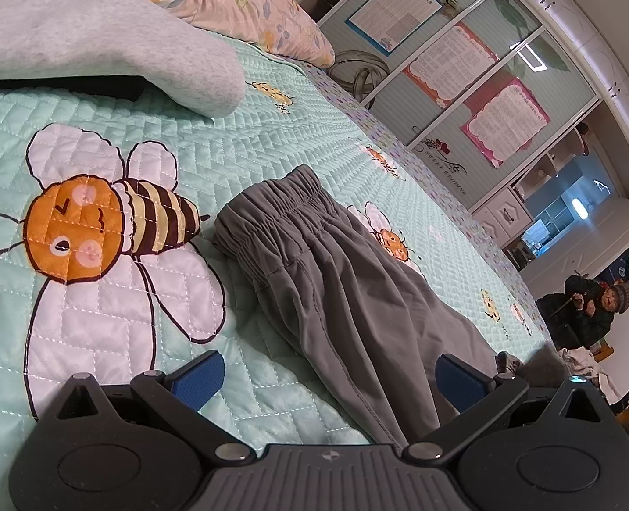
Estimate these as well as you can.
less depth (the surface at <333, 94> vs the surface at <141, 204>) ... The surface at <141, 204>.
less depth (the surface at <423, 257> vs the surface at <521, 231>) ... The surface at <423, 257>.
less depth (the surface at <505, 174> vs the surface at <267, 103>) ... The surface at <267, 103>.
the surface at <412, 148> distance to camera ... 2299 millimetres.
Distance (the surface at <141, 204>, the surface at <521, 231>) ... 2796 millimetres.
